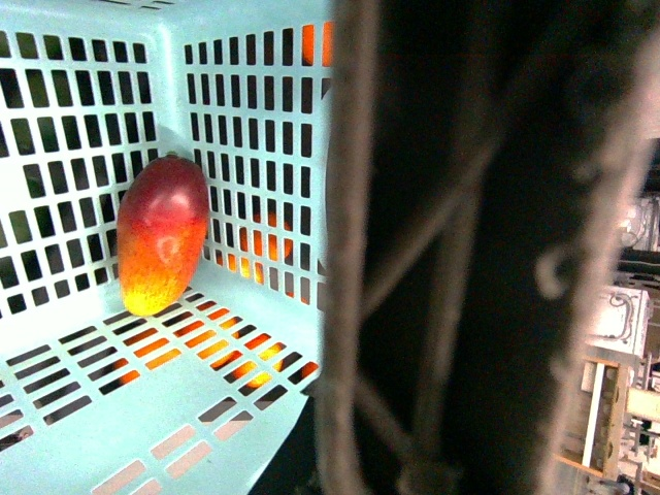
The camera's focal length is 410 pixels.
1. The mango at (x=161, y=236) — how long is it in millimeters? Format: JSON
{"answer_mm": 109}
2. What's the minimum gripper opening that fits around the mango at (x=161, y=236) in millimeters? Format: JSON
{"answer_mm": 59}
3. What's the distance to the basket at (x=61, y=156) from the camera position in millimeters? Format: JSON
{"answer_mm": 253}
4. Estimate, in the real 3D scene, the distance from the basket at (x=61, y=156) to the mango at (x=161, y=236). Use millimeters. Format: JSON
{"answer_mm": 76}
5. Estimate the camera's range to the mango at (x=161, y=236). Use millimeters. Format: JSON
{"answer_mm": 278}
